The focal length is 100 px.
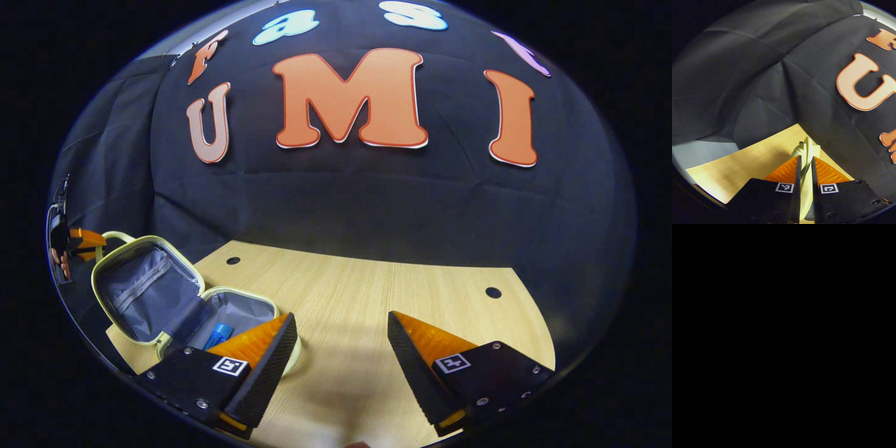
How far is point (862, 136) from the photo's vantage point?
0.402 m

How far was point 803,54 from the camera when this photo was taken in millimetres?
475

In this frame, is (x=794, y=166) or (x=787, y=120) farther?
(x=787, y=120)

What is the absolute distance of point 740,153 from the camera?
32.6 centimetres

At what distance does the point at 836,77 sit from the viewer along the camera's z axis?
0.415 meters

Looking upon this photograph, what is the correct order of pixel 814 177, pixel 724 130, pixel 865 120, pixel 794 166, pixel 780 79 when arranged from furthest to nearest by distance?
pixel 724 130 > pixel 780 79 > pixel 865 120 > pixel 794 166 > pixel 814 177

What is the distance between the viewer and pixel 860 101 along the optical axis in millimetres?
366

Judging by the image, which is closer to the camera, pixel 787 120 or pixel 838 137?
pixel 838 137

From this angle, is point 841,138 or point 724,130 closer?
point 841,138

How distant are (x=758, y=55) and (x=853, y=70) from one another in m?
0.503

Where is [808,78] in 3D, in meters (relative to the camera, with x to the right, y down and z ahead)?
(0.129, -0.216, 0.506)

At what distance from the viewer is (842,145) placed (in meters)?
0.498

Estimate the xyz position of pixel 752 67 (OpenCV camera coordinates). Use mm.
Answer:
(-199, -291, 509)

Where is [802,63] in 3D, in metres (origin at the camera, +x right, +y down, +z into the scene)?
(0.089, -0.320, 0.497)

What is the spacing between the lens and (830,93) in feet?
1.513

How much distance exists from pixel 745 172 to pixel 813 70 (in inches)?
24.26

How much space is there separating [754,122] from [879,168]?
1.086 m

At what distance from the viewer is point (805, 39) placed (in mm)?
430

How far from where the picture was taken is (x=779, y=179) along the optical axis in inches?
3.05

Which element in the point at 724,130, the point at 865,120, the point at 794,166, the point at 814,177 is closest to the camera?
the point at 814,177

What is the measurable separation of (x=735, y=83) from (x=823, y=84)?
519mm

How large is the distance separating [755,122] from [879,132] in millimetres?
861

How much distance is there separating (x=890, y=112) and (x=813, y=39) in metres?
0.627
